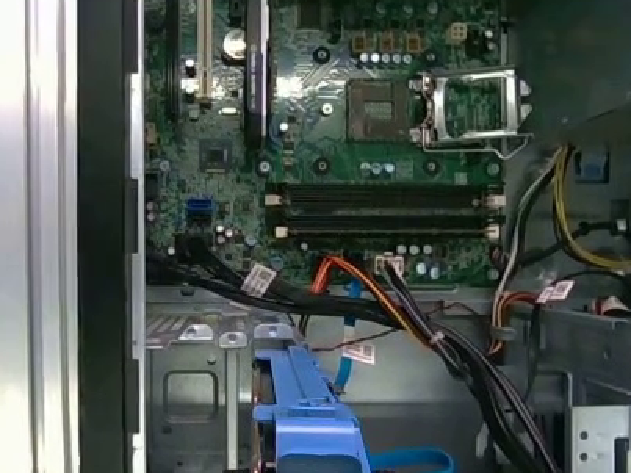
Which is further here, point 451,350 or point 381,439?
point 381,439

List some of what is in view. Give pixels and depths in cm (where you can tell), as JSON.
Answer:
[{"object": "cables", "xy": [412, 309]}, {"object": "disk", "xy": [309, 458], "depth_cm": 12.4}]

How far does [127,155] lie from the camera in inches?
10.05

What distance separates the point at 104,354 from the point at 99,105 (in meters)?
0.103

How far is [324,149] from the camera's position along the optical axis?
0.426m

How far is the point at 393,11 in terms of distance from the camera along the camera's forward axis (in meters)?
0.437

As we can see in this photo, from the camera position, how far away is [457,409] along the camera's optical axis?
1.481 feet

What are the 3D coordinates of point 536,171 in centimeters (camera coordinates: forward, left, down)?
(45.3, -15.5, -4.6)

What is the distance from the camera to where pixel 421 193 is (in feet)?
1.409

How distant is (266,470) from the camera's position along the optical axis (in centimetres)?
13.0

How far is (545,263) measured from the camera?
1.481 feet

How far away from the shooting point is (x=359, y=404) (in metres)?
0.442

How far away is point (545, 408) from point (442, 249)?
0.388 feet

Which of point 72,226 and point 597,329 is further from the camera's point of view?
point 72,226

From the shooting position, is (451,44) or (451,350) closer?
(451,350)

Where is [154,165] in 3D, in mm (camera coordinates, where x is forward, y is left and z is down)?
(409, 108, -47)

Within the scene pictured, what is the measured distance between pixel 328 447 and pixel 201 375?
312mm

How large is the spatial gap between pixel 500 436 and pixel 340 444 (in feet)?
0.753
